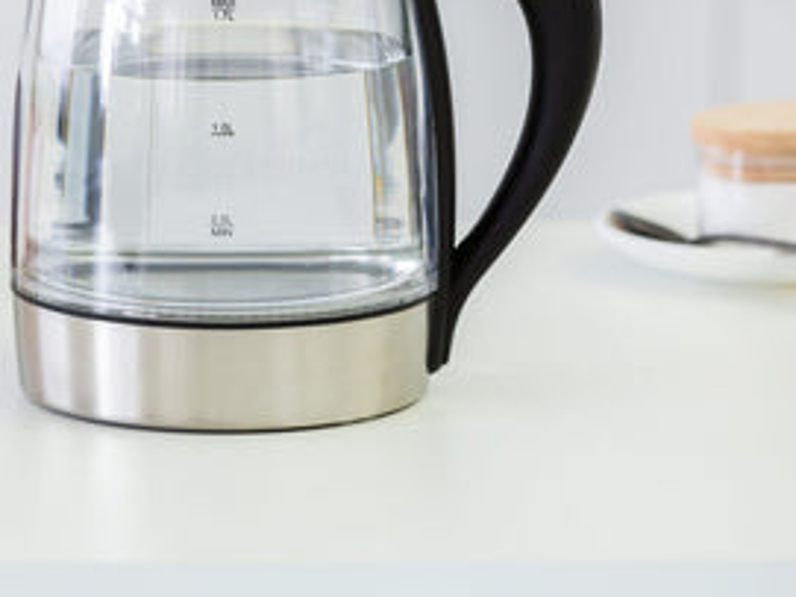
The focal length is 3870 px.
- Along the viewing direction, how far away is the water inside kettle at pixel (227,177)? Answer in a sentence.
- Its depth is about 4.6 feet.
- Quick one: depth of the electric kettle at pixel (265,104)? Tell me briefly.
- About 4.7 feet.
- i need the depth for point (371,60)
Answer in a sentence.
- It's roughly 4.7 feet from the lens.
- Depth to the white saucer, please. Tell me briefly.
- Close to 5.3 feet.
